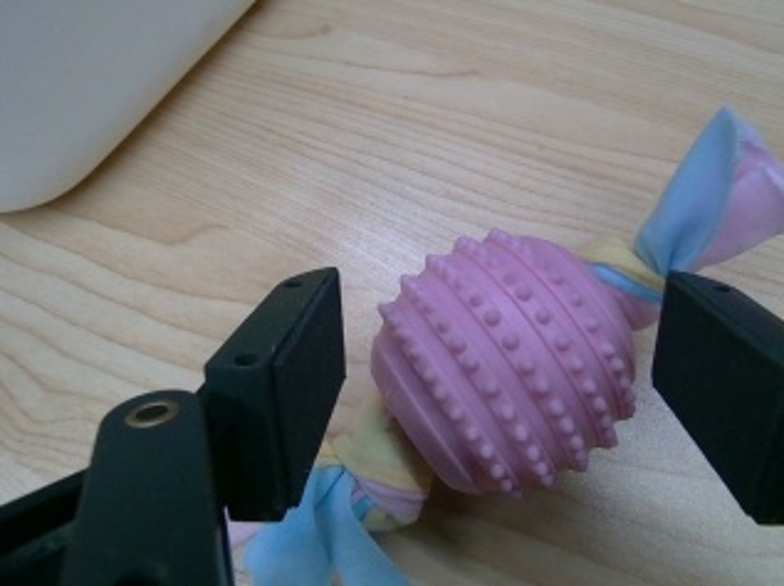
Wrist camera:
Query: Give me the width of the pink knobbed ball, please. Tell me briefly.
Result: 1.7 inches
